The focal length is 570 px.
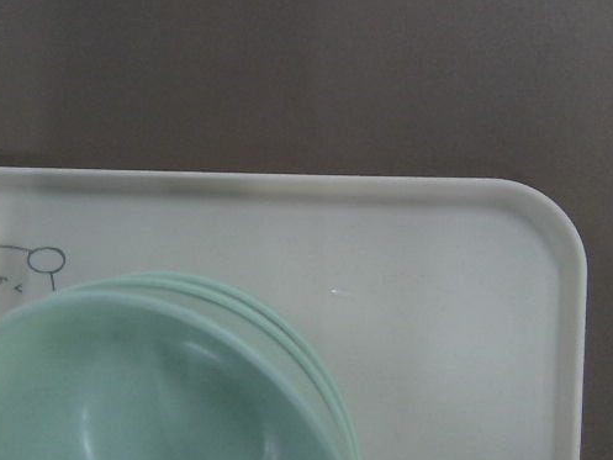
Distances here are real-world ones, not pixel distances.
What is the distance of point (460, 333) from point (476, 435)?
41 mm

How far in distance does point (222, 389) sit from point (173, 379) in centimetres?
1.8

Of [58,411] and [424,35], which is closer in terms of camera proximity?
[58,411]

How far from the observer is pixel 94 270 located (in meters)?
0.254

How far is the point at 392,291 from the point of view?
23.5cm

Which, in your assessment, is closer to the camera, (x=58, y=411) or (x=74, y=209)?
(x=58, y=411)

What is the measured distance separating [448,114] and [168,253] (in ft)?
0.434

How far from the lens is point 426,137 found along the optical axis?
0.234 meters

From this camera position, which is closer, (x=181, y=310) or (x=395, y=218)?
(x=181, y=310)

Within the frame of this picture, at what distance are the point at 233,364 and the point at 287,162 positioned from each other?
88 mm

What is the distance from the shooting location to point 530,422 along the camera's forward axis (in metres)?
0.229

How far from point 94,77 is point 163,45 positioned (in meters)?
0.036

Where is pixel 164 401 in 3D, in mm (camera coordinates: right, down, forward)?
(-51, 62, 205)

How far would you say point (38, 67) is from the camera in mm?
259

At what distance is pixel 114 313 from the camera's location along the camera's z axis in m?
0.194

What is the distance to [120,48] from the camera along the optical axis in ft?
0.830

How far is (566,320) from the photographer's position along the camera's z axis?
225 millimetres

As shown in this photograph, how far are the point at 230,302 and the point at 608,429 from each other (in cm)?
15.6

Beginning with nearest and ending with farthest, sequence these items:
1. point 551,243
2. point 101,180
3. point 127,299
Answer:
1. point 127,299
2. point 551,243
3. point 101,180

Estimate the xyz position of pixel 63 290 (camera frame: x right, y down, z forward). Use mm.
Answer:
(-111, 28, 256)

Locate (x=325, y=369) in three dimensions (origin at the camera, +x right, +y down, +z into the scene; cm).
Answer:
(0.8, 5.7, 23.8)

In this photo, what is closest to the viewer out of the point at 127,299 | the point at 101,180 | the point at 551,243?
the point at 127,299

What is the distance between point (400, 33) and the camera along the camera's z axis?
23.5cm
